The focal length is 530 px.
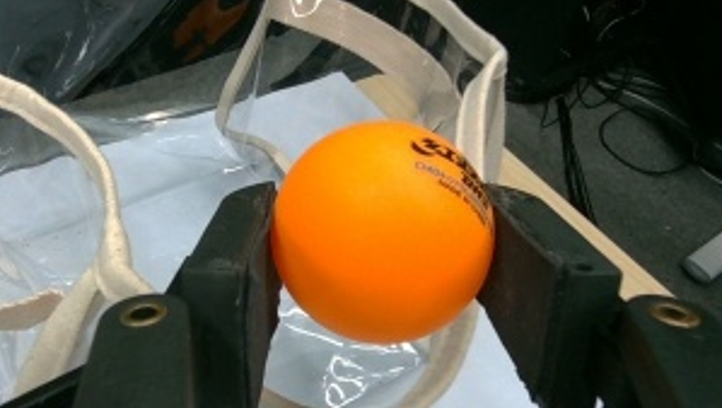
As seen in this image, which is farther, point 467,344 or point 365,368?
point 365,368

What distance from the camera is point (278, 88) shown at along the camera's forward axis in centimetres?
47.7

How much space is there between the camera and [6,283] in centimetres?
31.4

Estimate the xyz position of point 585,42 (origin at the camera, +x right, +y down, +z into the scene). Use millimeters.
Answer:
(690, -498, 1636)

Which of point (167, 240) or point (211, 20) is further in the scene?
point (167, 240)

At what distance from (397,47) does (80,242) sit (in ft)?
0.79

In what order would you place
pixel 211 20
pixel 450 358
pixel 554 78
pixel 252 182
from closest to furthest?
pixel 450 358, pixel 211 20, pixel 252 182, pixel 554 78

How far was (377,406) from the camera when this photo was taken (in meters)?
0.31

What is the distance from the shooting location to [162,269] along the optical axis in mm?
342

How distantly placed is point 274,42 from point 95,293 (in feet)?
0.82

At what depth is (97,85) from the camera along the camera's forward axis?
0.940ft

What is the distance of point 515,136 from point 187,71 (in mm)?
1303

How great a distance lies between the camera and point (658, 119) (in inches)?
64.80

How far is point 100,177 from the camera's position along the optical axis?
144 mm

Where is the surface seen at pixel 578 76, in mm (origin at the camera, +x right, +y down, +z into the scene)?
(672, -397, 1649)

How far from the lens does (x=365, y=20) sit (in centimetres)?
30.8

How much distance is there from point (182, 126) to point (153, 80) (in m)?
0.09

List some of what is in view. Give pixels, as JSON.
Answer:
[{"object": "orange ball", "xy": [380, 230]}]
